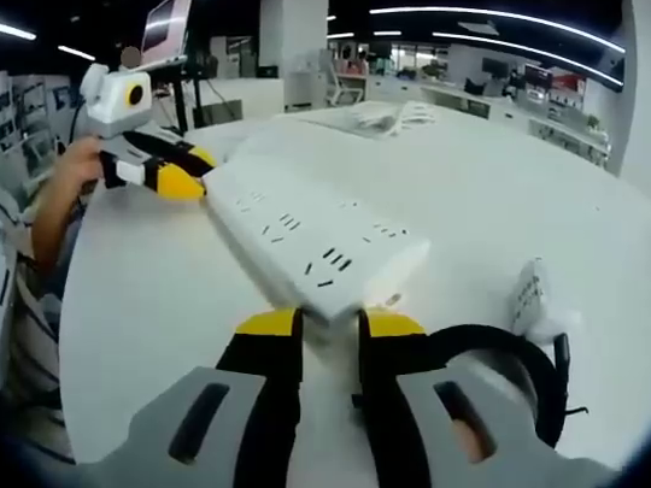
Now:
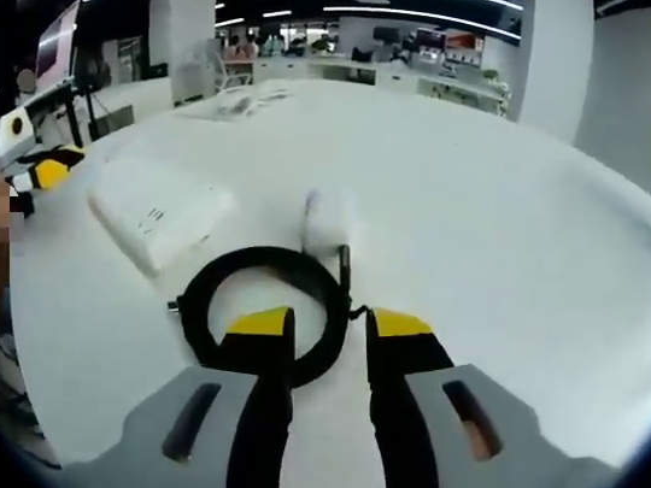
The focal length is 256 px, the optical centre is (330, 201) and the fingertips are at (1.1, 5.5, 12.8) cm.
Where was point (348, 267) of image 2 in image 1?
[568, 358]
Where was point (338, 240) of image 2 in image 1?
[561, 330]
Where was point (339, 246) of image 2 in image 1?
[559, 334]
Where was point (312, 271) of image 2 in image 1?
[531, 360]
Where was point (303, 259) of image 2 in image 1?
[527, 347]
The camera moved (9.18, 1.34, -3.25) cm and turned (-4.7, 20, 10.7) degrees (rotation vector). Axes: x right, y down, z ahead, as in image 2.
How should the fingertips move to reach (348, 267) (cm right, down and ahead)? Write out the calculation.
In image 1: (568, 358)
Lens distortion: too large to triangulate
Estimated depth: about 14.0 cm
Right of the camera = (x - centre x) * depth / focal length = (348 - 330) * 14.0 / 256 = 1.0 cm
Down from the camera = (y - centre y) * depth / focal length = (267 - 201) * 14.0 / 256 = 3.6 cm
From the fingertips = (right, down, depth) - fingertips = (1.0, 3.6, 14.0) - (1.1, 5.5, 12.8) = (-0.1, -1.9, 1.2) cm
Between the fingers? no
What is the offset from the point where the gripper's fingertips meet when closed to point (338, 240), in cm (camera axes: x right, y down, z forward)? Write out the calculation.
In image 1: (561, 330)
Lens distortion: too large to triangulate
Estimated depth: about 15.4 cm
Right of the camera = (x - centre x) * depth / focal length = (338 - 330) * 15.4 / 256 = 0.5 cm
Down from the camera = (y - centre y) * depth / focal length = (240 - 201) * 15.4 / 256 = 2.3 cm
From the fingertips = (right, down, depth) - fingertips = (0.5, 2.3, 15.4) - (1.1, 5.5, 12.8) = (-0.6, -3.2, 2.6) cm
Between the fingers? no
